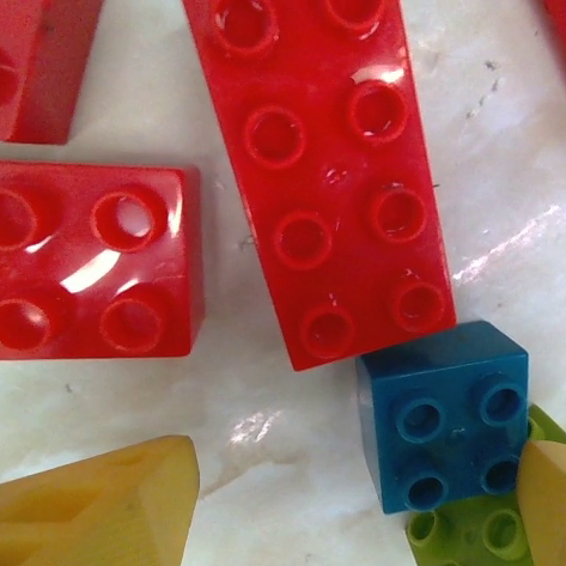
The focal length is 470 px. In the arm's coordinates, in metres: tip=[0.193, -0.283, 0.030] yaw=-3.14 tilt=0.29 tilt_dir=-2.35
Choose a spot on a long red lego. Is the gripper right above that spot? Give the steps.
Long red lego: at (321, 168)
Going straight down, the gripper lands at: (347, 432)
Error right in the image ≈ -0.008 m
Error up in the image ≈ 0.057 m
Image right, in the arm's axes = (cos(yaw), sin(yaw)) = (cos(-3.14), sin(-3.14)) = (-1.000, -0.002)
Image up, in the arm's axes = (-sin(yaw), cos(yaw)) = (0.002, -1.000)
Move = error right * image right + error up * image up = -0.008 * (-1.000, -0.002) + 0.057 * (0.002, -1.000) = (0.008, -0.057) m
Goal = tip + move = (0.193, -0.283) + (0.008, -0.057) = (0.201, -0.340) m
Length of the move = sqrt(0.008^2 + (-0.057)^2) = 0.058 m
Lined up (within 0.02 m)? 0.058 >= 0.02, so no
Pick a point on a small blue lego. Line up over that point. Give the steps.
Small blue lego: at (444, 413)
Going straight down, the gripper lands at: (347, 432)
Error right in the image ≈ 0.015 m
Error up in the image ≈ 0.011 m
Image right, in the arm's axes = (cos(yaw), sin(yaw)) = (cos(-3.14), sin(-3.14)) = (-1.000, -0.002)
Image up, in the arm's axes = (-sin(yaw), cos(yaw)) = (0.002, -1.000)
Move = error right * image right + error up * image up = 0.015 * (-1.000, -0.002) + 0.011 * (0.002, -1.000) = (-0.015, -0.011) m
Goal = tip + move = (0.193, -0.283) + (-0.015, -0.011) = (0.178, -0.294) m
Length of the move = sqrt((-0.015)^2 + (-0.011)^2) = 0.019 m
Lined up already (within 0.02 m)? 0.019 < 0.02, so yes
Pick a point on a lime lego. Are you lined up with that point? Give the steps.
Lime lego: at (476, 539)
Going straight down, the gripper lands at: (347, 432)
Error right in the image ≈ 0.025 m
Error up in the image ≈ -0.019 m
Image right, in the arm's axes = (cos(yaw), sin(yaw)) = (cos(-3.14), sin(-3.14)) = (-1.000, -0.002)
Image up, in the arm's axes = (-sin(yaw), cos(yaw)) = (0.002, -1.000)
Move = error right * image right + error up * image up = 0.025 * (-1.000, -0.002) + (-0.019) * (0.002, -1.000) = (-0.025, 0.019) m
Goal = tip + move = (0.193, -0.283) + (-0.025, 0.019) = (0.168, -0.264) m
Length of the move = sqrt((-0.025)^2 + 0.019^2) = 0.031 m
Lined up (within 0.02 m)? 0.031 >= 0.02, so no
